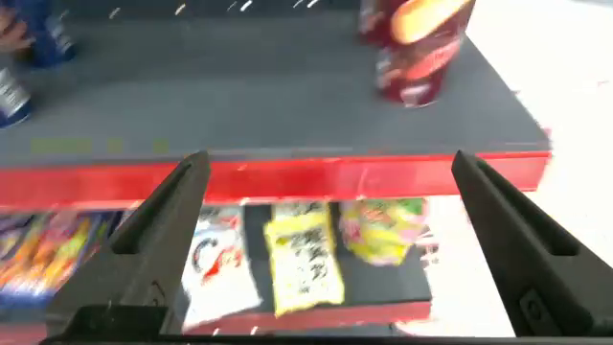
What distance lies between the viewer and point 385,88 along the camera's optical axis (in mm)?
330

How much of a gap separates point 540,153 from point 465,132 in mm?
69

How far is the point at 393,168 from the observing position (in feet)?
0.96

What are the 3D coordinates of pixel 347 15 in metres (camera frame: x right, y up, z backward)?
(0.063, 0.227, -0.454)

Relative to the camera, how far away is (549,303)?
0.240ft

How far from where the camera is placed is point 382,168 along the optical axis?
29.3cm

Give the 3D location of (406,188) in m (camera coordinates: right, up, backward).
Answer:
(0.101, -0.016, -0.307)

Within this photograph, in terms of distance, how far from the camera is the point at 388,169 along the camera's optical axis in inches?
11.59

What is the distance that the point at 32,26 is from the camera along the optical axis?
345 mm

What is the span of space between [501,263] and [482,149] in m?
0.23

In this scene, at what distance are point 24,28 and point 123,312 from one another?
429mm

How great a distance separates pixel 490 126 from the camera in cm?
30.4

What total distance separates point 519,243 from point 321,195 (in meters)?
0.23

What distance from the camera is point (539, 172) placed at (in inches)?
11.75

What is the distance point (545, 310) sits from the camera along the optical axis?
7.4 cm

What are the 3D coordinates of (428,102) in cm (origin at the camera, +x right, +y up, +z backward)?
(12.9, 7.2, -32.4)
